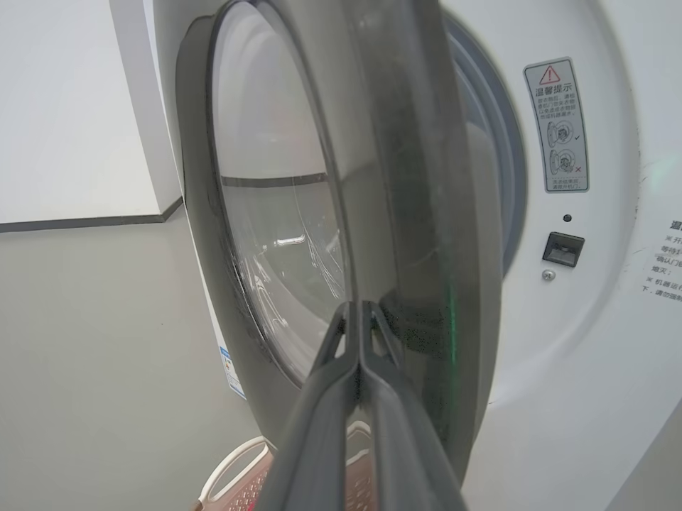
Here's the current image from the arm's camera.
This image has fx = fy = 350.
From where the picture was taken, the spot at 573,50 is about 23 centimeters away.
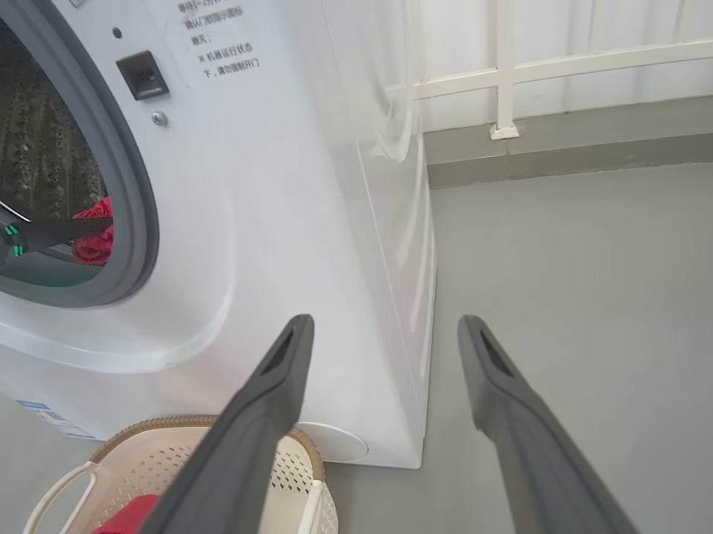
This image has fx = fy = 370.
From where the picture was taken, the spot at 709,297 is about 58 centimeters away.
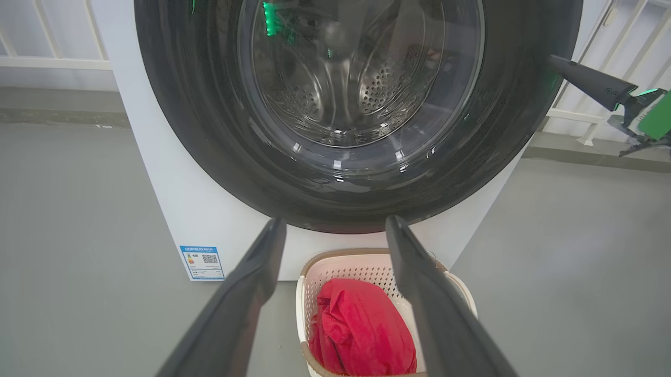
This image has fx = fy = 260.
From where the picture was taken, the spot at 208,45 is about 30 centimeters away.
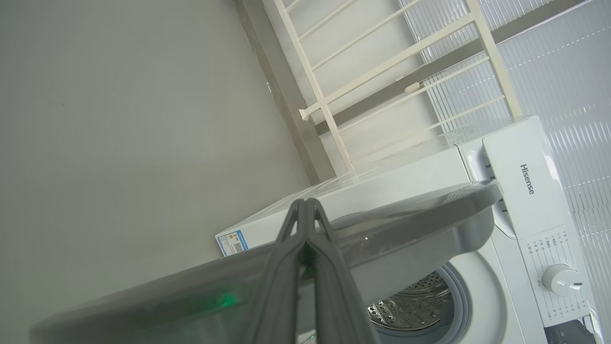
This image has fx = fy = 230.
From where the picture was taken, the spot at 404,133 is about 46 centimeters away.
